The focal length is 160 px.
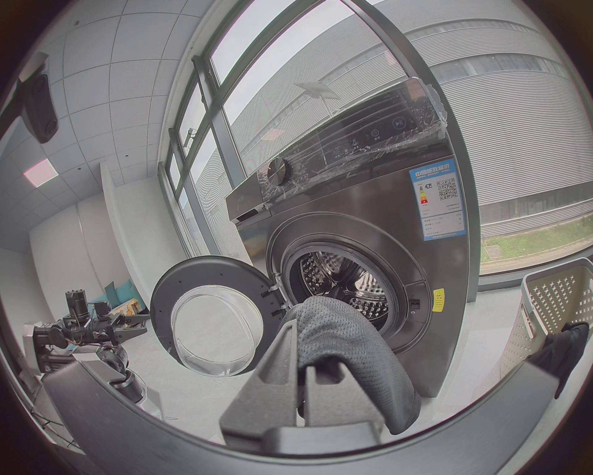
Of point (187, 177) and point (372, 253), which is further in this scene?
point (187, 177)

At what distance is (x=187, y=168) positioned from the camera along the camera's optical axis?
2.20 meters

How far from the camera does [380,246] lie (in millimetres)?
268

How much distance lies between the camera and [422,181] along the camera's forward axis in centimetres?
18.3

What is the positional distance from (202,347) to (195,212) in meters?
2.54

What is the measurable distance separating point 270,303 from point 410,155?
0.51 meters

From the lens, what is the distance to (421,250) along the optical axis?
0.22 m

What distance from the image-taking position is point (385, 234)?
24.9 centimetres

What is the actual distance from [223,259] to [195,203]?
2.47 m

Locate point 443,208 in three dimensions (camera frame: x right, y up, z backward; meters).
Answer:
(0.208, 0.041, -0.178)

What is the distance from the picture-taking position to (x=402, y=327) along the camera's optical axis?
0.29 meters

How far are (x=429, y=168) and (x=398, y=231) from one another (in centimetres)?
10.6

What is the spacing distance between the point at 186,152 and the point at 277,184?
2790 millimetres

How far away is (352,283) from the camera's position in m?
0.69

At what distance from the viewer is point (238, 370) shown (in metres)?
0.38

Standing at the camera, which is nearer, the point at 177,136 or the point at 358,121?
the point at 358,121

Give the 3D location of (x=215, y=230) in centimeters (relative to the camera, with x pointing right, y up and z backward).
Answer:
(-124.7, 10.5, -231.0)

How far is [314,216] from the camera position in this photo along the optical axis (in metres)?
0.32

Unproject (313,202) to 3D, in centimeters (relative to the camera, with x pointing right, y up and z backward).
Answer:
(3.2, 6.9, -30.9)

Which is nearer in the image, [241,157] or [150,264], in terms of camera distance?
[241,157]

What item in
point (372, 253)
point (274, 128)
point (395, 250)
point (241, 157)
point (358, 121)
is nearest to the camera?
point (358, 121)

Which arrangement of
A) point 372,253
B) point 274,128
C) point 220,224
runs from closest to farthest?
point 372,253, point 274,128, point 220,224

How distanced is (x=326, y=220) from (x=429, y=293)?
0.24 m
